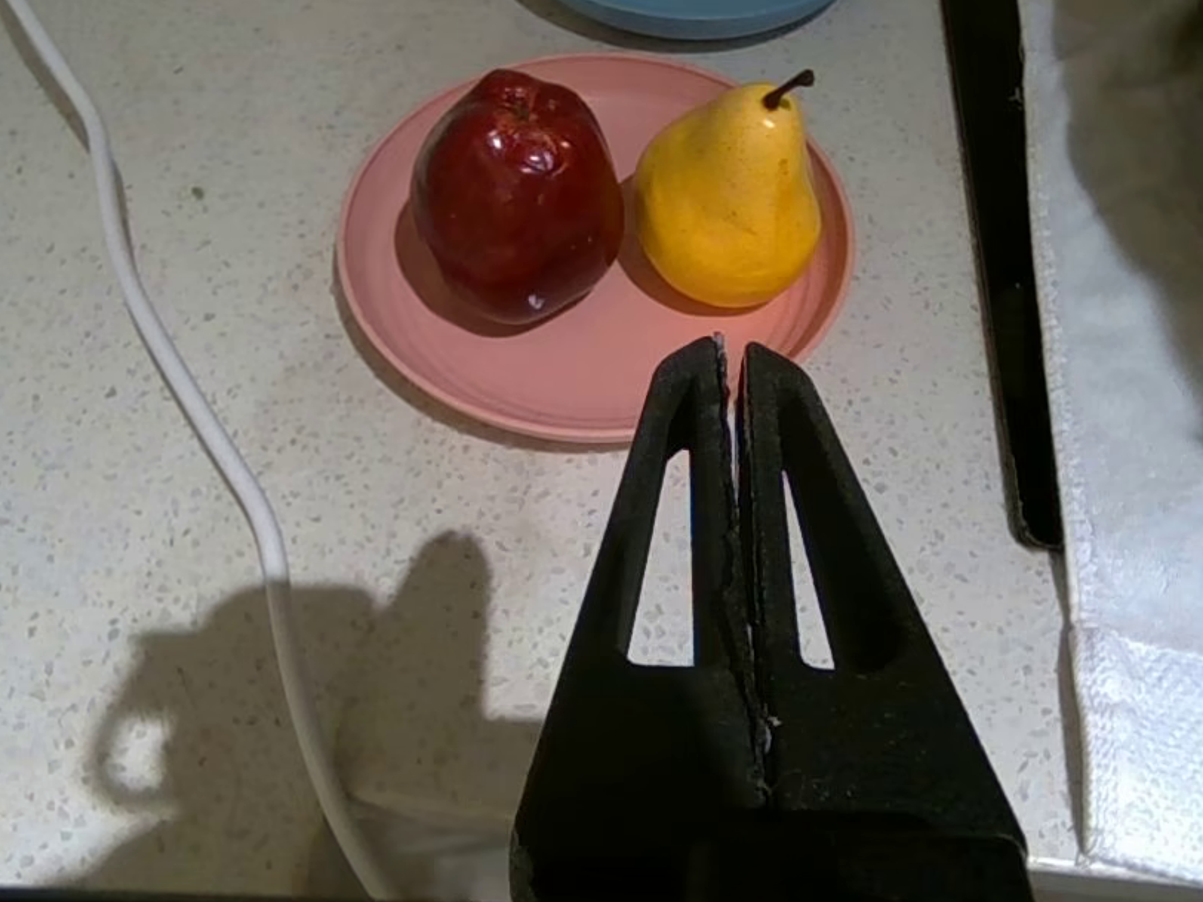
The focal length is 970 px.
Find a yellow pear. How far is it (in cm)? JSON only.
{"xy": [725, 187], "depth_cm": 33.2}
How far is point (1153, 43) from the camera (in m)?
0.47
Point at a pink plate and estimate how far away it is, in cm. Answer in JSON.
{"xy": [547, 379], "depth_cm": 36.2}
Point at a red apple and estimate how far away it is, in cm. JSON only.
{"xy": [514, 179], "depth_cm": 31.2}
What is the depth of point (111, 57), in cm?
45.3
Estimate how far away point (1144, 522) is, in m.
0.34
